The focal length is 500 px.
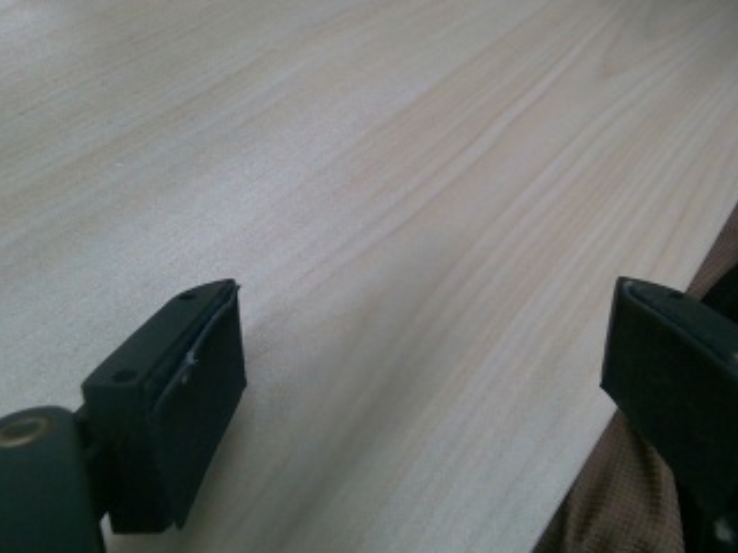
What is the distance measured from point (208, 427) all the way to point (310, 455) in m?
0.042

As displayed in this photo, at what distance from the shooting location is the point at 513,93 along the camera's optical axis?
0.175 metres

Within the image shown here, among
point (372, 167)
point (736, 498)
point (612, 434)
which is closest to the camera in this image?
point (736, 498)

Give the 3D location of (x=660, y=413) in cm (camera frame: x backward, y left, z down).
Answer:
(-8.1, -4.8, 2.2)

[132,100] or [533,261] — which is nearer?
[132,100]

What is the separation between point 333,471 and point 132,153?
93mm

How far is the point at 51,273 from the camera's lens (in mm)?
113

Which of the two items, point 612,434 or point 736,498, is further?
point 612,434

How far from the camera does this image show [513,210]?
0.157 meters

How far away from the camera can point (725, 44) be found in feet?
0.744

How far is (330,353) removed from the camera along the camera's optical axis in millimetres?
125

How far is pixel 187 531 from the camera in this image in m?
0.104

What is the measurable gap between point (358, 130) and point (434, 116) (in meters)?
0.028

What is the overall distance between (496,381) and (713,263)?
0.635 ft

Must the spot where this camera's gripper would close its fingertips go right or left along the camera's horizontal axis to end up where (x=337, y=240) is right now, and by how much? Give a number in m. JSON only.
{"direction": "left", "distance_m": 0.020}

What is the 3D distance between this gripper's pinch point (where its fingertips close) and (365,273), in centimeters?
2.7

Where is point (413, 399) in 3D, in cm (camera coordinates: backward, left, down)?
(-12.7, -1.1, 3.1)

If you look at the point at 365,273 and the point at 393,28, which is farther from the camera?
the point at 393,28

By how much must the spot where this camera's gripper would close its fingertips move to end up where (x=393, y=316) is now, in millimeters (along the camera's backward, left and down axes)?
(-20, 5, 3)

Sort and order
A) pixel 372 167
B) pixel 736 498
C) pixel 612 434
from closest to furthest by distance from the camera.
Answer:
pixel 736 498
pixel 372 167
pixel 612 434

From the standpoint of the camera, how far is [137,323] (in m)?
0.115

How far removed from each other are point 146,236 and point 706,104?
0.731ft

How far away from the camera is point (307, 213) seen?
136 mm

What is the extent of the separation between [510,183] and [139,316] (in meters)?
0.115

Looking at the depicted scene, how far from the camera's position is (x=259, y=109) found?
143mm

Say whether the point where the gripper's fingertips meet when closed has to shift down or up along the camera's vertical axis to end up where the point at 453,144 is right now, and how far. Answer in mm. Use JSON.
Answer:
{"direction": "up", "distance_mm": 50}

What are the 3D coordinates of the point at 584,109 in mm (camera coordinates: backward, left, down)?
(-184, -80, -62)
